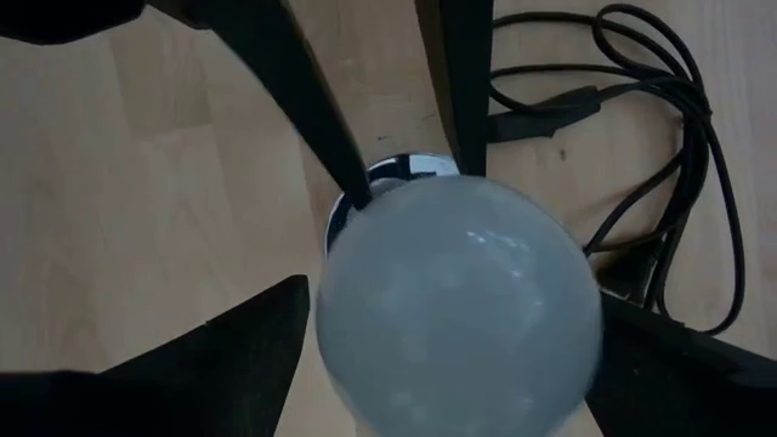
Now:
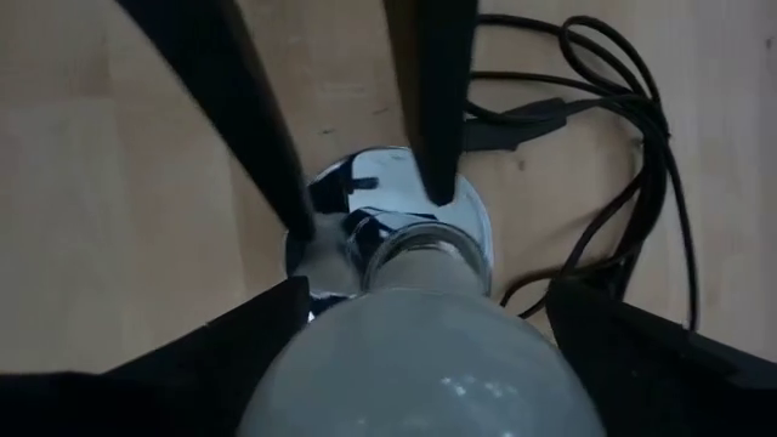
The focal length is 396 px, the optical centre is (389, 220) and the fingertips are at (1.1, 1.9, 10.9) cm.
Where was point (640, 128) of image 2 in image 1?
[678, 107]
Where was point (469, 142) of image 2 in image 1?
[504, 132]
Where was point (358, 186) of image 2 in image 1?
[416, 177]
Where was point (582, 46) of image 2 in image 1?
[618, 33]
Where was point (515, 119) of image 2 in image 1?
[550, 108]
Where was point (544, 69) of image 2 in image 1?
[579, 59]
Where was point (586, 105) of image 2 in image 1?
[622, 89]
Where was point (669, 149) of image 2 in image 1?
[710, 125]
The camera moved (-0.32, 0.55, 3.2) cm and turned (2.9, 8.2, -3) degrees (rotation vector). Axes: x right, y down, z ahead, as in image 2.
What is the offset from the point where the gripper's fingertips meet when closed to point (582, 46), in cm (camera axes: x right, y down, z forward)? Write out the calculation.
Match in image 1: (618, 33)
Lens distortion: small
With the camera's turn undone = (618, 33) rotated by (-2.9, -8.2, 3) degrees = (552, 78)
Shift in y = 78 − 46 = 32 px
Pixels from centre = 78 − 220 = -142 px
Depth = (focal length × move down − pixels from centre × move ahead) / shift = (396 × 0.55 − (-142) × 3.2) / 32 = (217.8 − (-454.4)) / 32 = 672.2 / 32 = 21.0 cm
Right of the camera ≈ 10.4 cm
Down from the camera ≈ -9.3 cm
From the fingertips = (right, down, depth) − fingertips = (10.4, -9.3, 21.0) − (1.1, 1.9, 10.9) = (9.3, -11.2, 10.1) cm
Would the fingertips close on that exact spot? no
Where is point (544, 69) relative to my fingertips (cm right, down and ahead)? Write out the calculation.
Match in image 1: (579, 59)
Lens distortion: small
With the camera's turn undone = (579, 59) rotated by (-2.9, -8.2, 3) degrees = (518, 98)
Shift in y = 98 − 69 = 29 px
Pixels from centre = 98 − 220 = -122 px
Depth = (focal length × move down − pixels from centre × move ahead) / shift = (396 × 0.55 − (-122) × 3.2) / 29 = (217.8 − (-390.4)) / 29 = 608.2 / 29 = 21.0 cm
Right of the camera = (x − centre x) × depth / focal length = (544 − 389) × 21.0 / 396 = 8.2 cm
Down from the camera = (y − centre y) × depth / focal length = (69 − 220) × 21.0 / 396 = -8.0 cm
From the fingertips = (right, down, depth) − fingertips = (8.2, -8.0, 21.0) − (1.1, 1.9, 10.9) = (7.1, -9.9, 10.1) cm
Would the fingertips close on that exact spot? no
